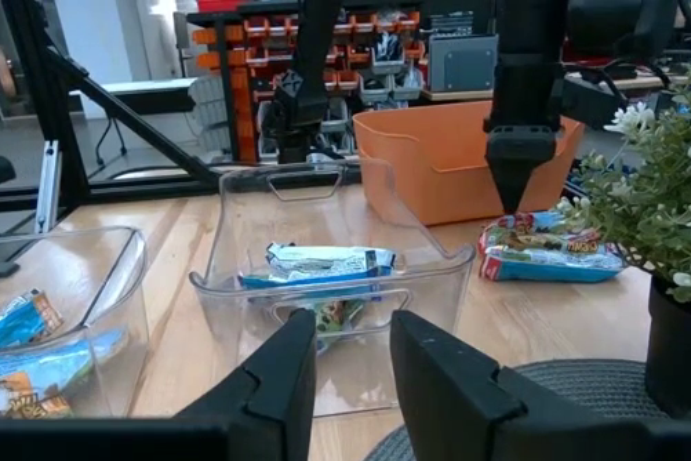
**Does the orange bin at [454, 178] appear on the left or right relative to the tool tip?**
right

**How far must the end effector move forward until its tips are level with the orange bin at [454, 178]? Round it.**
approx. 0.41 m

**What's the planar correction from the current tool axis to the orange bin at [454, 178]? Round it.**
0.15 m to the right, 0.05 m down

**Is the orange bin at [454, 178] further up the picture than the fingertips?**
yes

